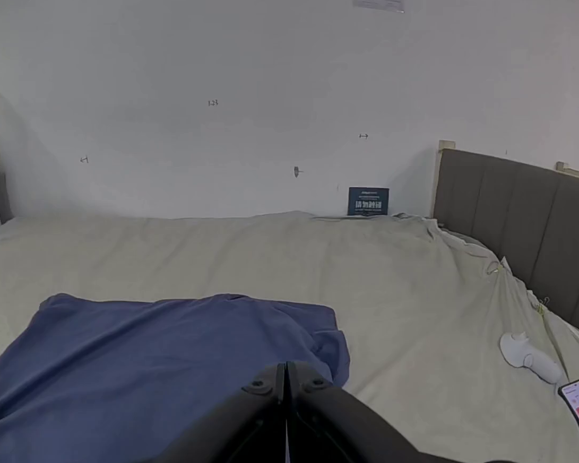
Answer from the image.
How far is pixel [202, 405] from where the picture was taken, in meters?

0.352 meters, roughly.

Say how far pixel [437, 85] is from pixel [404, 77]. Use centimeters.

Estimated: 15.5 centimeters.

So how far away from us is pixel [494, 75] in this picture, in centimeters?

The depth is 105.4 centimeters.

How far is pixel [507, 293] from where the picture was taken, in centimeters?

Pixel [507, 293] sits about 55.2 centimeters away.

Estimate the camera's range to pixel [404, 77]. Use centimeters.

It's 108.4 centimeters away.

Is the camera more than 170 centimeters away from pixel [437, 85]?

Nope.

